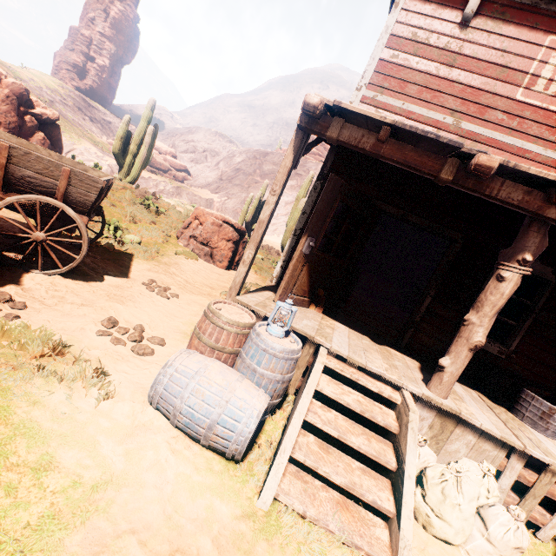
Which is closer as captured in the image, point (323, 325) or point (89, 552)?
point (89, 552)

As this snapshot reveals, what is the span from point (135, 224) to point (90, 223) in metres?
1.25

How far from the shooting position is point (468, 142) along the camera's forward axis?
486 centimetres

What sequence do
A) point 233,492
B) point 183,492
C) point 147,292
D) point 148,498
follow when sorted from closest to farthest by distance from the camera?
point 148,498 → point 183,492 → point 233,492 → point 147,292

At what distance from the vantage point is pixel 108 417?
7.60ft

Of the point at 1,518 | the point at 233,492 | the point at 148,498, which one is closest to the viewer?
the point at 1,518

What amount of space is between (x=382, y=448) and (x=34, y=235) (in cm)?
520

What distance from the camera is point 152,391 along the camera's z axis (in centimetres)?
256

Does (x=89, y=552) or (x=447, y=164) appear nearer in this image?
(x=89, y=552)

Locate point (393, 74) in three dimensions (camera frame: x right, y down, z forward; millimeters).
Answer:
(2093, -3704, 5055)

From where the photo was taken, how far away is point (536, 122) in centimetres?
461

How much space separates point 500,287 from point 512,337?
94.3 inches

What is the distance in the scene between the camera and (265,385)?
9.91 feet

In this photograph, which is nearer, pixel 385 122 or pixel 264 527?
pixel 264 527

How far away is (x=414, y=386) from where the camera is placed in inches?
142

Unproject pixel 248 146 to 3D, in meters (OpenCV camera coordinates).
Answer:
(-7.88, -34.62, 73.12)

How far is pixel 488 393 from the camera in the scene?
4625 mm

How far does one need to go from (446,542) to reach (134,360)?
3.74m

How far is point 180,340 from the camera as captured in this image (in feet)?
13.0

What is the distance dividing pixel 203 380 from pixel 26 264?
12.0ft

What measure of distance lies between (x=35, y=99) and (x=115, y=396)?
45.6 feet

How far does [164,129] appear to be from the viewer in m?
67.6

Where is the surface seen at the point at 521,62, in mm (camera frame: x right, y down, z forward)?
(4027, -3567, 4594)
